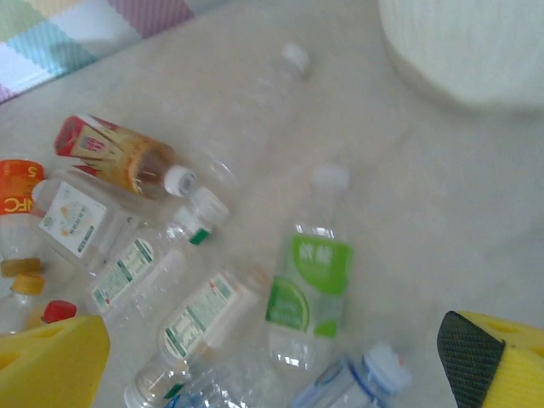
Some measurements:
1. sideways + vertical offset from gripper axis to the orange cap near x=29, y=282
Left: 11 inches; down: 7 inches
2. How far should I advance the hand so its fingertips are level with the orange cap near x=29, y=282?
9 inches
